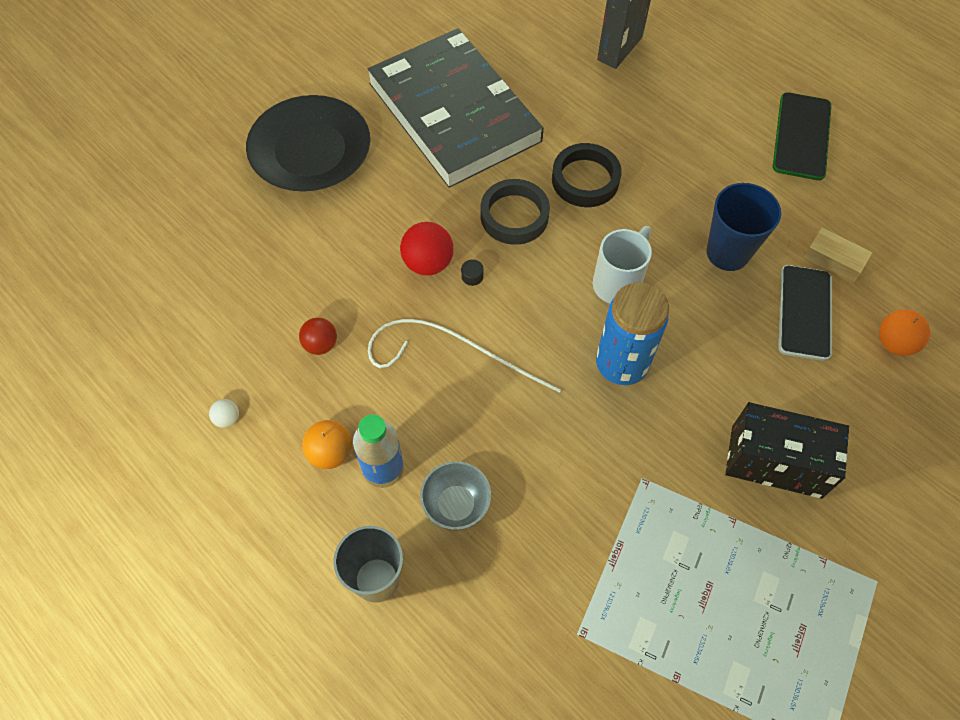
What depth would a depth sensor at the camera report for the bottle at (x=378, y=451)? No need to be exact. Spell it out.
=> One hundred centimetres.
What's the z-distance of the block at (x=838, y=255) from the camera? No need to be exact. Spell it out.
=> One hundred twenty-two centimetres.
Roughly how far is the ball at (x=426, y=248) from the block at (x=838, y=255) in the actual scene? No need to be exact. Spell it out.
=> Fifty-seven centimetres.
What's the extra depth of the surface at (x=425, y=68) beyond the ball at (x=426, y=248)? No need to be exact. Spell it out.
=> Twenty centimetres.
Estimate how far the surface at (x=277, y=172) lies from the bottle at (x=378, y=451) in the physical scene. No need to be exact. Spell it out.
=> Fifty-two centimetres.
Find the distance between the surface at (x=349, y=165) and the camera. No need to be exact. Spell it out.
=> One hundred thirty centimetres.
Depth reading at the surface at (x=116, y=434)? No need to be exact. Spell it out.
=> One hundred twelve centimetres.
